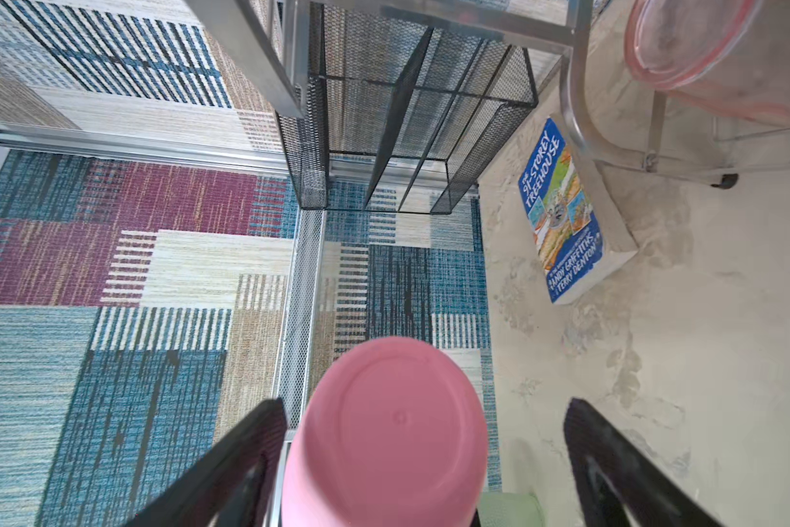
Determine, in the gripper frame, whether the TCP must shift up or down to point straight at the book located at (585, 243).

down

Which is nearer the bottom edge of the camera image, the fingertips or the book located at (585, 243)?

The fingertips.

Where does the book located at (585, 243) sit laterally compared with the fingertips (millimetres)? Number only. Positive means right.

184

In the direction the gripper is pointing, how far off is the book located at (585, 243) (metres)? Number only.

0.258

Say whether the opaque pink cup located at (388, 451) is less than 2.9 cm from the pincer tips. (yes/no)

Yes.

